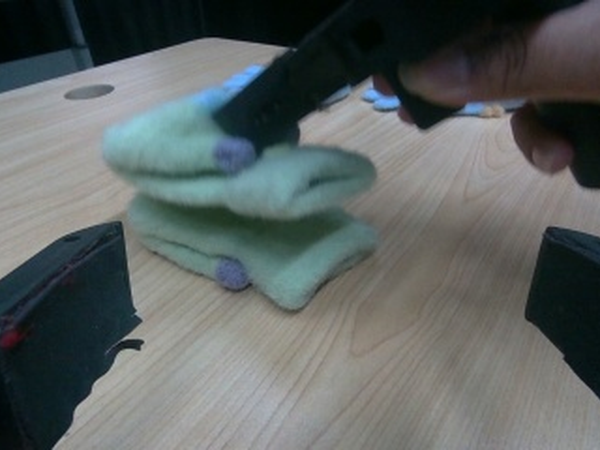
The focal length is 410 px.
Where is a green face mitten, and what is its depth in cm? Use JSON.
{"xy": [280, 255], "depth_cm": 17.4}
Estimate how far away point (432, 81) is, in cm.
11.9
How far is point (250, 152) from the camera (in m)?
0.153
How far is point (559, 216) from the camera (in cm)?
21.9
